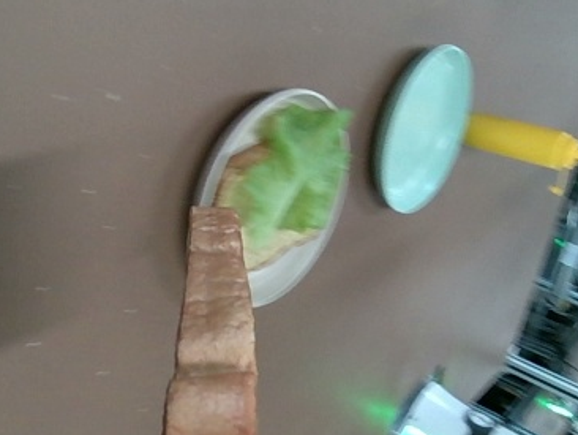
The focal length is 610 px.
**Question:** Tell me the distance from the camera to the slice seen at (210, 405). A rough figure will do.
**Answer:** ~120 mm

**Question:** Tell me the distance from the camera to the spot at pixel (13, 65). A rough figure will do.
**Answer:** ~336 mm

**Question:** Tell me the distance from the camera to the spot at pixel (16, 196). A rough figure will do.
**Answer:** ~362 mm

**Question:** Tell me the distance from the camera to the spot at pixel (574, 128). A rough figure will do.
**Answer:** ~1427 mm

